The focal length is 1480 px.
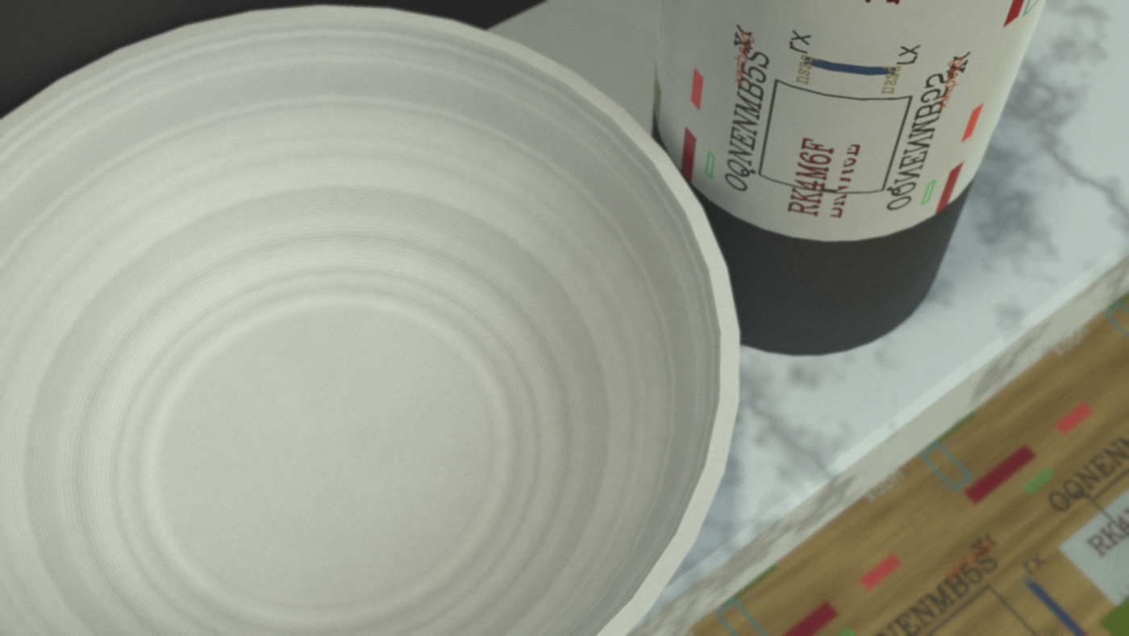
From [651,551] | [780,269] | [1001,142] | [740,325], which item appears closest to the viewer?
[651,551]

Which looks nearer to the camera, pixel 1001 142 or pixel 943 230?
pixel 943 230

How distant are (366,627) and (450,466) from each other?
3.3 cm

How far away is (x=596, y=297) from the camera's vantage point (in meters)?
0.27

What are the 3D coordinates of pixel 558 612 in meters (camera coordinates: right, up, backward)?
(-0.001, -0.047, -0.236)

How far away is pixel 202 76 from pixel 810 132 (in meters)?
0.12

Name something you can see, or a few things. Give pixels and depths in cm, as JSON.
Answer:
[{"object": "bowl", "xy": [349, 341], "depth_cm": 28.2}]

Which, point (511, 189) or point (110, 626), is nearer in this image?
point (110, 626)

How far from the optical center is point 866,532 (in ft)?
3.32

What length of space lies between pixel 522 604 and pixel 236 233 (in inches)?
3.72

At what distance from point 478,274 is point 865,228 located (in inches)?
3.01

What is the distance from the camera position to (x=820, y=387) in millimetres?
281

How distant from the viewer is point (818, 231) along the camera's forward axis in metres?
0.25

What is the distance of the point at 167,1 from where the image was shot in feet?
0.88

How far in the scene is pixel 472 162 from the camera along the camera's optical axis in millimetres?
280

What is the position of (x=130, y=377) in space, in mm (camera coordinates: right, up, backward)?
(-81, -11, -275)

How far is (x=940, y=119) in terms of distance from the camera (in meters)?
0.23

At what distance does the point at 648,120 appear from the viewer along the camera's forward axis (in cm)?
31.4
